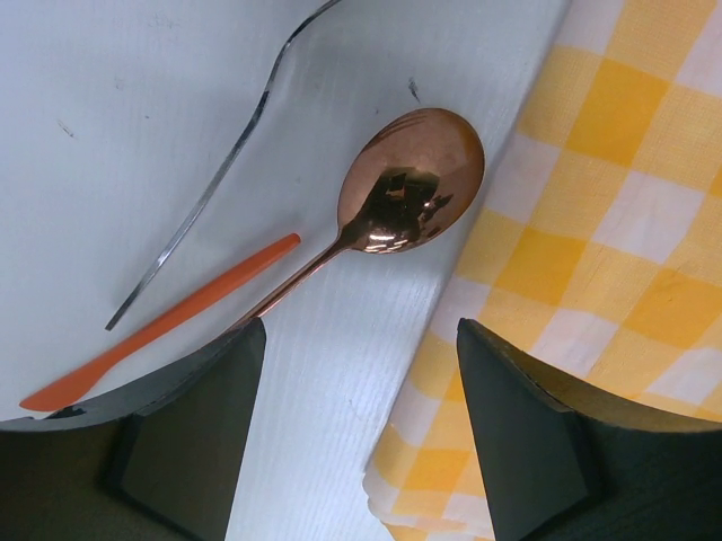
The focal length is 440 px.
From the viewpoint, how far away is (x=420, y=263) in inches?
6.58

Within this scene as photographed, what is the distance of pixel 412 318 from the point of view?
17.7 cm

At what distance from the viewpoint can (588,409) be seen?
7.4cm

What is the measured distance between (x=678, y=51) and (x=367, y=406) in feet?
0.551

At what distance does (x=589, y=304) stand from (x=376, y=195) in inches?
3.42

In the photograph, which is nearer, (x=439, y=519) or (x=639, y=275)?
(x=639, y=275)

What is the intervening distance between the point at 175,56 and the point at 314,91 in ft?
0.161

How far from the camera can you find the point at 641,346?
0.537ft

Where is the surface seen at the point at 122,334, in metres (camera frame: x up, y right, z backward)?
(-0.026, -0.110, -0.201)

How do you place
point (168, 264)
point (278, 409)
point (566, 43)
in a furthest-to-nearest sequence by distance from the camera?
point (278, 409)
point (168, 264)
point (566, 43)

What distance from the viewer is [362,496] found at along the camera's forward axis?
0.734ft

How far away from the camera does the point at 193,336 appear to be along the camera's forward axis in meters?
0.196

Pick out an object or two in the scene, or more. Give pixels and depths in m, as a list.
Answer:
- orange knife [158, 327]: 0.195 m
- copper spoon [412, 180]: 0.151 m
- silver fork [214, 186]: 0.166 m

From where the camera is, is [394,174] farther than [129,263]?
No

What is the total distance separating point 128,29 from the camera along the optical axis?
14.8 centimetres

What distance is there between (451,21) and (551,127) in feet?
0.146

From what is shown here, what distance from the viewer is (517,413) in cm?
9.3

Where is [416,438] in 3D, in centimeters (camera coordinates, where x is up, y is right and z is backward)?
(-7.0, 2.3, -19.2)
